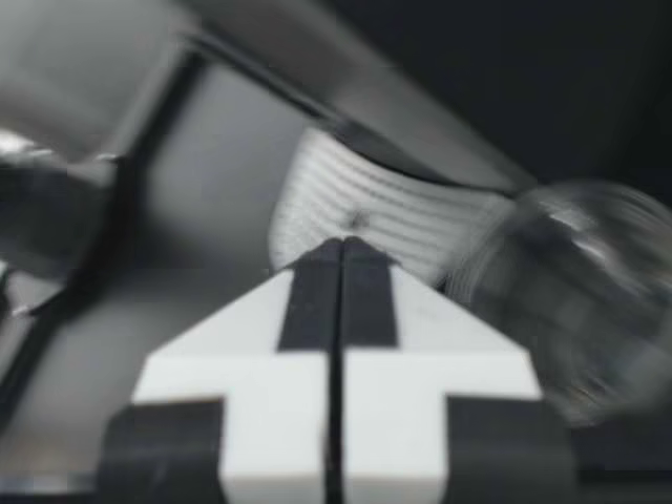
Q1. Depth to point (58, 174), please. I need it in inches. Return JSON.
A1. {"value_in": 28.0}

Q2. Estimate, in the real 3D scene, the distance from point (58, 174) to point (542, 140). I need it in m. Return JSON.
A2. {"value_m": 0.566}

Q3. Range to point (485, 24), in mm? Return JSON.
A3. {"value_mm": 253}

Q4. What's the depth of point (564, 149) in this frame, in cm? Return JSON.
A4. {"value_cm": 30.8}

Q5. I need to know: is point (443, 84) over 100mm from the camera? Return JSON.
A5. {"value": true}

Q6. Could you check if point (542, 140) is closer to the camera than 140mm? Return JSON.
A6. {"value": false}

